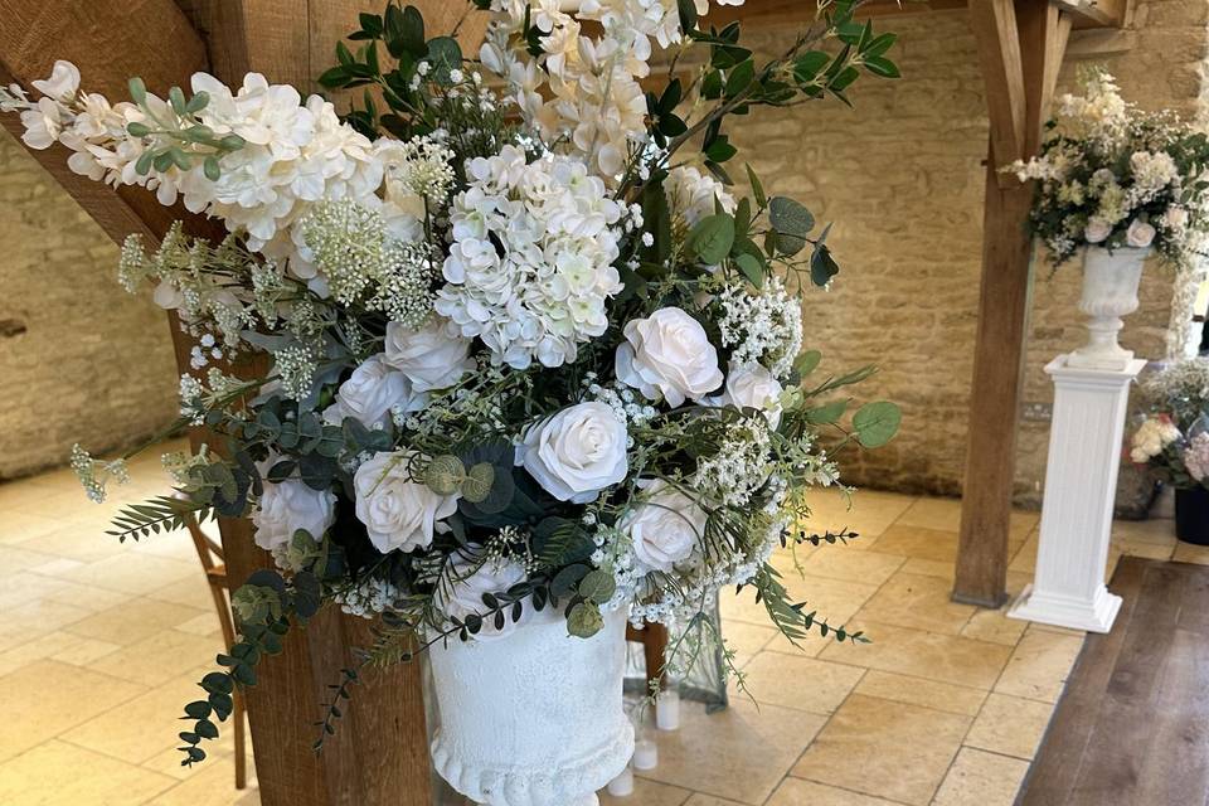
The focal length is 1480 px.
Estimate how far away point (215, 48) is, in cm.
217.8
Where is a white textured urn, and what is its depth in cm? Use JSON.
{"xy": [1107, 305], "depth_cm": 452.9}
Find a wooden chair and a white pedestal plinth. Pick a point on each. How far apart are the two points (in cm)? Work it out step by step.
Wooden chair: pixel (228, 630), depth ≈ 388.3 cm
White pedestal plinth: pixel (1078, 499), depth ≈ 464.4 cm
Gap across the image ≈ 249.2 cm
Depth gap = 464.4 - 388.3 = 76.1 cm
Total distance = √(gap across the image² + depth gap²) = √(249.2² + 76.1²) = 260.6 cm
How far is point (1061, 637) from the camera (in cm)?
458.9
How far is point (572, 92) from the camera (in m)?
2.18
